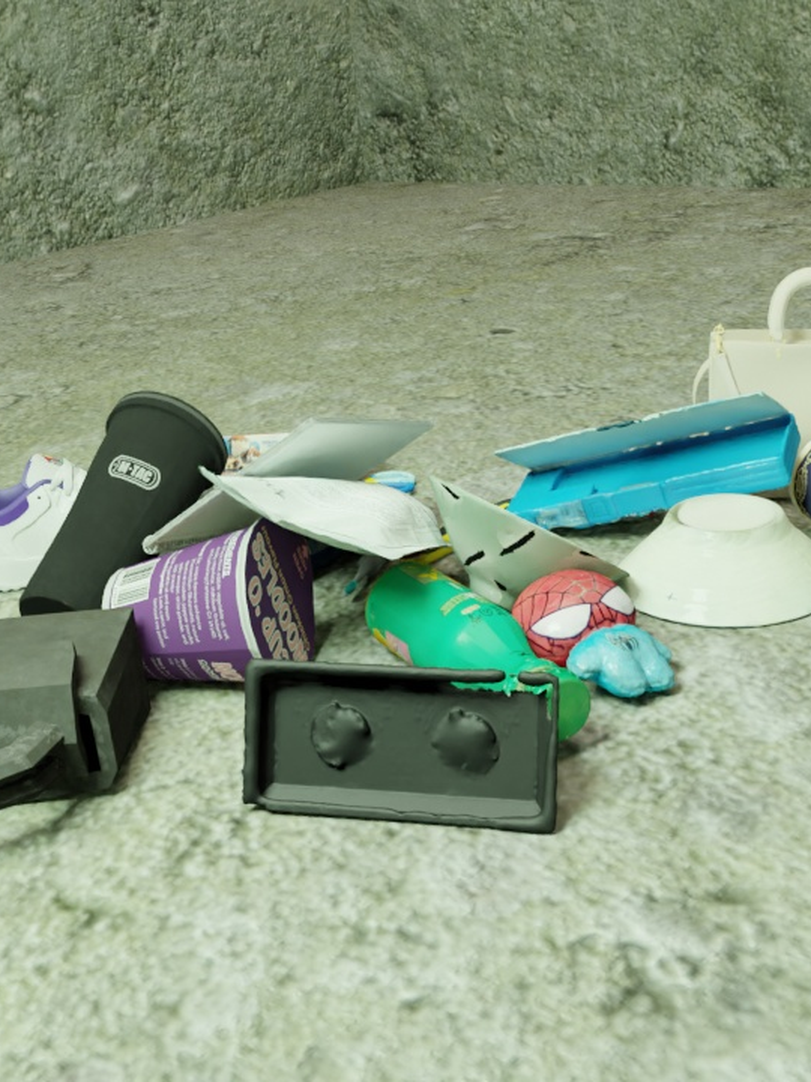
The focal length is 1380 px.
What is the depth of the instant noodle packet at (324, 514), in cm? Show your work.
Edge pixels: (204, 474), (440, 533)
True span parallel to the image plane: about 18.1 cm
Span in the image = sqrt((440 - 204)^2 + (533 - 474)^2) = 243 px
Depth = focal length * true span / span in the image = 1380 * 18.1 / 243 = 102.8 cm
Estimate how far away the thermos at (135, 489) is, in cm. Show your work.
Edge pixels: (177, 397), (74, 611)
True span parallel to the image plane: about 19.1 cm
Span in the image = sqrt((177 - 74)^2 + (611 - 397)^2) = 237 px
Depth = focal length * true span / span in the image = 1380 * 19.1 / 237 = 111.2 cm
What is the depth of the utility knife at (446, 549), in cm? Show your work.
Edge pixels: (420, 562), (505, 499)
True span parallel to the image plane: about 9.4 cm
Span in the image = sqrt((505 - 420)^2 + (562 - 499)^2) = 106 px
Depth = focal length * true span / span in the image = 1380 * 9.4 / 106 = 122.4 cm
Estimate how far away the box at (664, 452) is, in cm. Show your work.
Edge pixels: (509, 501), (798, 444)
True span parallel to the image plane: about 24.8 cm
Span in the image = sqrt((798 - 509)^2 + (501 - 444)^2) = 295 px
Depth = focal length * true span / span in the image = 1380 * 24.8 / 295 = 116.0 cm
